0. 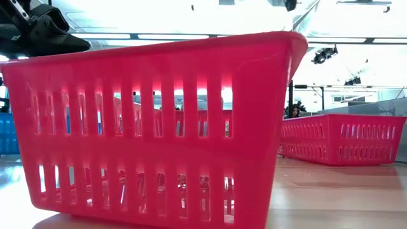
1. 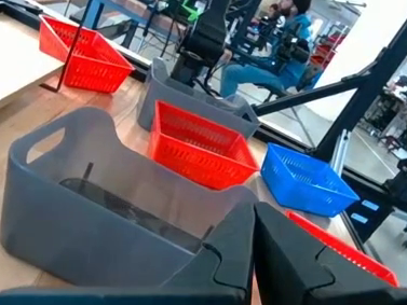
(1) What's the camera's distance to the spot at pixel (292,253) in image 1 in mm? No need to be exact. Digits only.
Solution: 69
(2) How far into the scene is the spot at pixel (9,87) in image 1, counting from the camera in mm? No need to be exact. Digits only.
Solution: 380
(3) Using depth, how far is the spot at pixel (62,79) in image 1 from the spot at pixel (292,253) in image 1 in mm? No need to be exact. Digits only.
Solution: 537
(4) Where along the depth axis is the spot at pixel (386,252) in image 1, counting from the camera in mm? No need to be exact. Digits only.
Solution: 2746
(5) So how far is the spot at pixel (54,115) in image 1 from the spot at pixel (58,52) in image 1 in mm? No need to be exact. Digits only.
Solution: 131
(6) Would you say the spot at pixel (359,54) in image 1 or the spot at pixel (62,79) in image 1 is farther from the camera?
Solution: spot at pixel (359,54) in image 1
